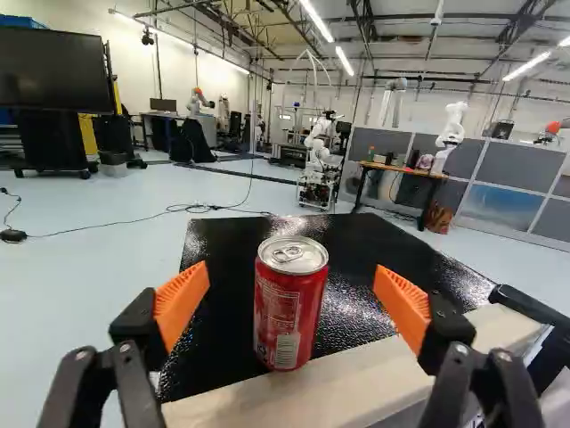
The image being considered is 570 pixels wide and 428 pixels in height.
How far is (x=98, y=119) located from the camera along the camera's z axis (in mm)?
3287

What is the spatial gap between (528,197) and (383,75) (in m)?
6.042

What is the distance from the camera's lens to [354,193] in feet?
11.692

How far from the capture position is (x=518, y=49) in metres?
5.386

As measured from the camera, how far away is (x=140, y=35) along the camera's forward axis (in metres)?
4.767

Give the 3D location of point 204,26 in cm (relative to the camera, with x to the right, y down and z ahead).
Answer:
(-253.6, -557.7, 585.1)

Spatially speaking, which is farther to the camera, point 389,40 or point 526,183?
point 389,40

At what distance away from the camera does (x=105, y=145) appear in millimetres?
3270

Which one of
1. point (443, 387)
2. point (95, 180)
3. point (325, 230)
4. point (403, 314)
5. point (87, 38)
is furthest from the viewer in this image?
point (95, 180)

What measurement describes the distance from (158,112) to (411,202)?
630.8 cm

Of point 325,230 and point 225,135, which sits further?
point 225,135

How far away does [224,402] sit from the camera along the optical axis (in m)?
0.155

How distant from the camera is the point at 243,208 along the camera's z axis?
2.729 meters

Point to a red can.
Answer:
[291,308]

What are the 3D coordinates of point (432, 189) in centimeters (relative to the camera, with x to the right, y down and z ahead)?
(183.0, -46.3, 282.1)

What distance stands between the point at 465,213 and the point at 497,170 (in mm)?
661

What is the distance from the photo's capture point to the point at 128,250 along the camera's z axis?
159.2cm

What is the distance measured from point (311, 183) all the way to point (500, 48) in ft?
24.305
